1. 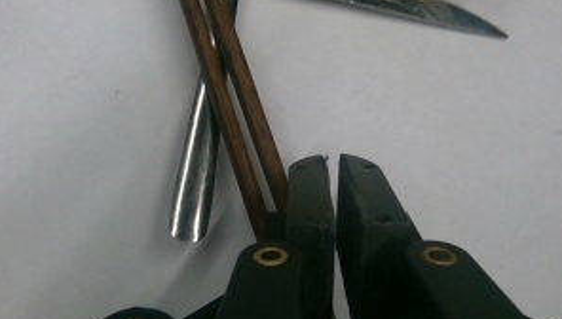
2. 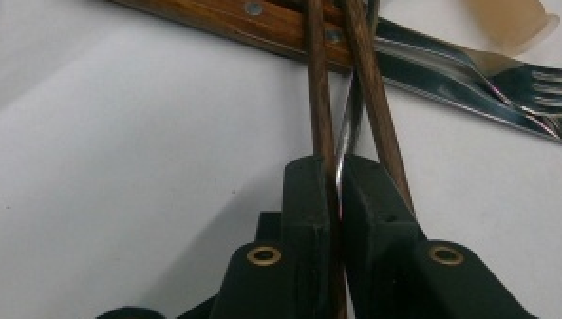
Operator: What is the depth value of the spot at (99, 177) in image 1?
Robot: 4.9in, roughly.
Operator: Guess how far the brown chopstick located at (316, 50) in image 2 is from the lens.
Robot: The depth is 5.2in.
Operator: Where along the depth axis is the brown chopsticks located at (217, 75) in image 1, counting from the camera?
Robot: It's 4.9in away.
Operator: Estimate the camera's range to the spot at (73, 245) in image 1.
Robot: That's 4.6in.
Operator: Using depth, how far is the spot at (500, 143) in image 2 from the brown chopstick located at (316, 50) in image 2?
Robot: ~2.8in
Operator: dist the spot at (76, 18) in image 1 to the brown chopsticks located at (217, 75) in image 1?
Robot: 2.3in or so.
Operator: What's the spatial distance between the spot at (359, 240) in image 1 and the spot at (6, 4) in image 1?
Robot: The distance is about 5.7in.
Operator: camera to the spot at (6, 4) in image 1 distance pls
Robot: It's about 5.6in away.
